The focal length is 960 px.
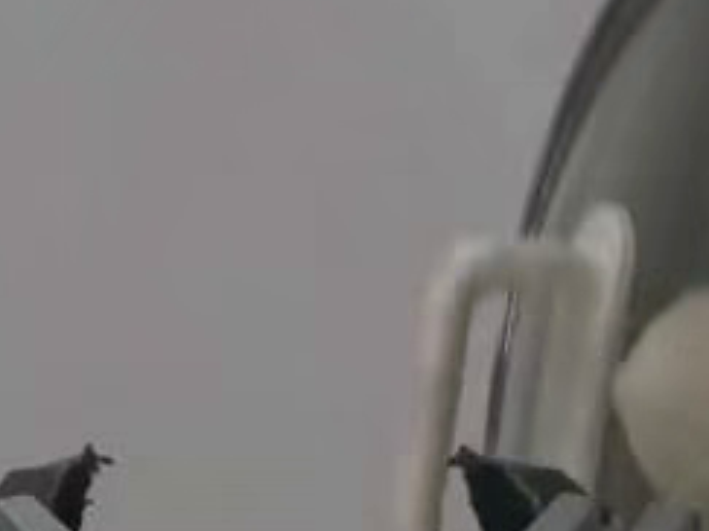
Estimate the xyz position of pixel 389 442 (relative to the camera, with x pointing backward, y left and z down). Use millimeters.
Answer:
(-625, -20, 113)

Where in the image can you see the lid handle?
(514, 366)

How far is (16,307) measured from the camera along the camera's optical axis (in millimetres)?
583

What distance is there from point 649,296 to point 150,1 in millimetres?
365

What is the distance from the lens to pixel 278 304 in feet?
2.03

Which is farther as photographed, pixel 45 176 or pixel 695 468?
pixel 45 176

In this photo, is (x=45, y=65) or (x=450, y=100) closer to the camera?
(x=45, y=65)

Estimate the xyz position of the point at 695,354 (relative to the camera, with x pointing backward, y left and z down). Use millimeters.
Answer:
(-307, -102, 27)

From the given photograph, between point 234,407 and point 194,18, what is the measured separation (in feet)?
0.81

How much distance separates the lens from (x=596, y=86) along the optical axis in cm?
33.3

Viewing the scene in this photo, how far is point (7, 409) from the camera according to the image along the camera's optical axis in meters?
0.58

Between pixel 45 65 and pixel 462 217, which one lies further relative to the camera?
pixel 462 217

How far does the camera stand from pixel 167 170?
603 millimetres

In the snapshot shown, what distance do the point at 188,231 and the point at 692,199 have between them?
34.5 centimetres

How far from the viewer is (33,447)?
57.8 cm

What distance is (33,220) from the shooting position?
58.4cm

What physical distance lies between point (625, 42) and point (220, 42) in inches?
13.27

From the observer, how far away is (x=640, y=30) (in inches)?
12.21
